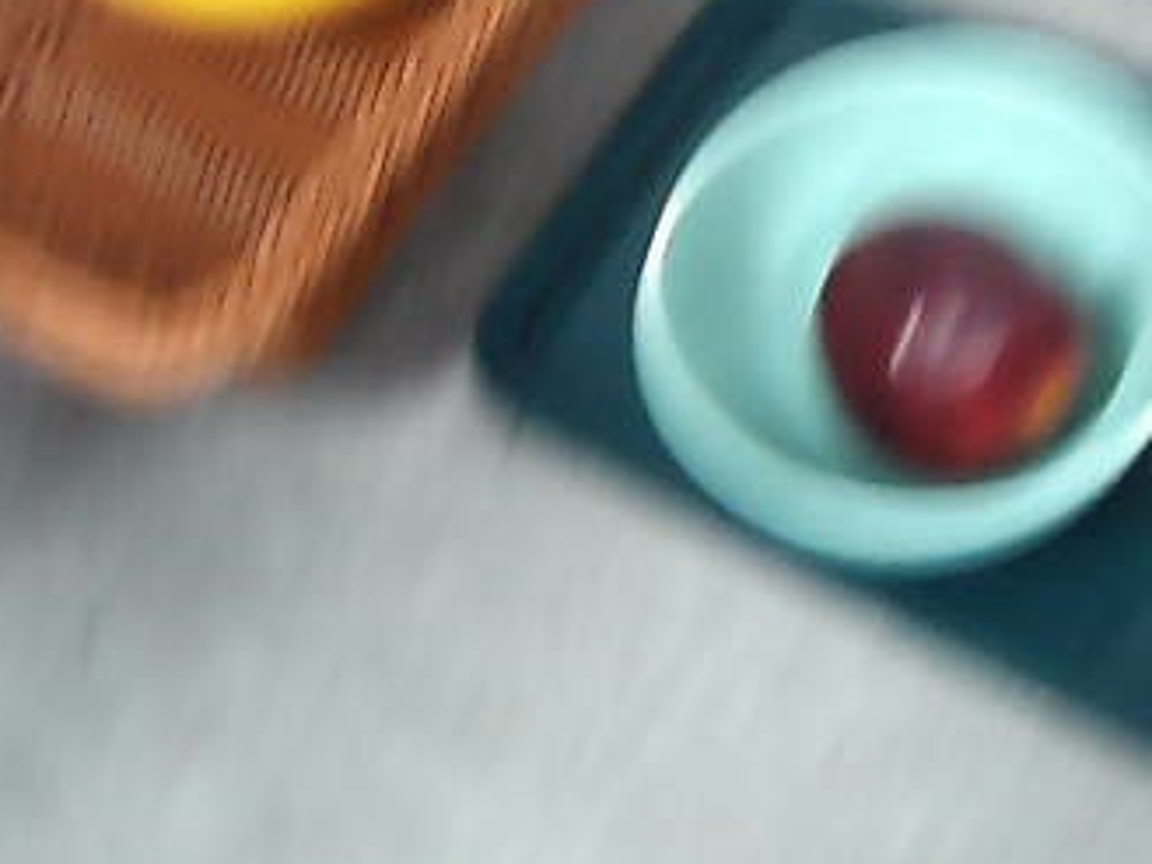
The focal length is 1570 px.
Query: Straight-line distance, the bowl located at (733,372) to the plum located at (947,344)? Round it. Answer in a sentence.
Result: The vector from the bowl located at (733,372) to the plum located at (947,344) has a length of 2 in.
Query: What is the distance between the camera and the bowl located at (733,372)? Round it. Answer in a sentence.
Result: The camera sees the bowl located at (733,372) at a depth of 14 in.
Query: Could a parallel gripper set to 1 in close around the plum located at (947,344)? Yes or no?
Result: No.
